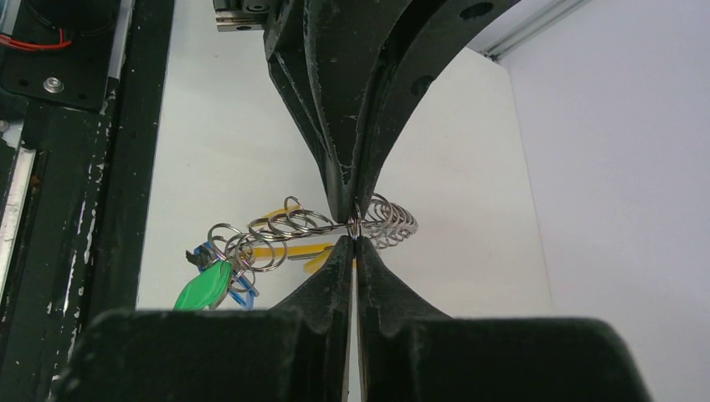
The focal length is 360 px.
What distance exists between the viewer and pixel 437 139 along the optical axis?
62.9 centimetres

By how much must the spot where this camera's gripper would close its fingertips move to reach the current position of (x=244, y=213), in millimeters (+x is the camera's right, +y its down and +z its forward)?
(-124, -3, 249)

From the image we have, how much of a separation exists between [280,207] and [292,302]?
353 mm

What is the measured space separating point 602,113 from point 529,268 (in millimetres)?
320

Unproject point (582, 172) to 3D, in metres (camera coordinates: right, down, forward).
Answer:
(0.430, -0.054, 0.686)

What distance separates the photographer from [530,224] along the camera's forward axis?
2.380 feet

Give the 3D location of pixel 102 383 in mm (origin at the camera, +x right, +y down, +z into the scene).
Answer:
(-21, 15, 30)

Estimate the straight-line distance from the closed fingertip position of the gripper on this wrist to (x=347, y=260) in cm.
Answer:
3.8

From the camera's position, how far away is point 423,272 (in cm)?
52.6

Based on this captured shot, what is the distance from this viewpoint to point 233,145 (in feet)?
1.35

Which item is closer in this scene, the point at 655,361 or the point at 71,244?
the point at 71,244

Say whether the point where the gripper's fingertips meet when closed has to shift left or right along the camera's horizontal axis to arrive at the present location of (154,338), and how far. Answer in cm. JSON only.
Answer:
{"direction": "left", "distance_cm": 1.6}

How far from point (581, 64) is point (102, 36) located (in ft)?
2.60

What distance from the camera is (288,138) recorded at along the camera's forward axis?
455 mm

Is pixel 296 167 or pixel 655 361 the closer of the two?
pixel 296 167

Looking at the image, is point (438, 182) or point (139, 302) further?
point (438, 182)

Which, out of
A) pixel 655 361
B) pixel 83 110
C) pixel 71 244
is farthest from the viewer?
pixel 655 361

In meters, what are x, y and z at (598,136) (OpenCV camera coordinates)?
(0.450, -0.122, 0.669)

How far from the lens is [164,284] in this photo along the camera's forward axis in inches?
13.25

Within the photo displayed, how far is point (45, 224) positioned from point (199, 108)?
0.597 ft

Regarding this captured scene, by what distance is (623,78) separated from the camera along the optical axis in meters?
0.65

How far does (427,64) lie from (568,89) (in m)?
0.76

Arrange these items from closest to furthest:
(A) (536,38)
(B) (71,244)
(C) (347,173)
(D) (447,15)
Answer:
(D) (447,15), (C) (347,173), (B) (71,244), (A) (536,38)

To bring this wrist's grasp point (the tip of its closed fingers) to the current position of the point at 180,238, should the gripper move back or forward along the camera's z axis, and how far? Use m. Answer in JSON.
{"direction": "forward", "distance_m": 0.206}

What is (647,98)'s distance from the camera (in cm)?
61.0

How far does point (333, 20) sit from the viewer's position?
0.274ft

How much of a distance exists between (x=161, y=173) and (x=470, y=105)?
0.58 m
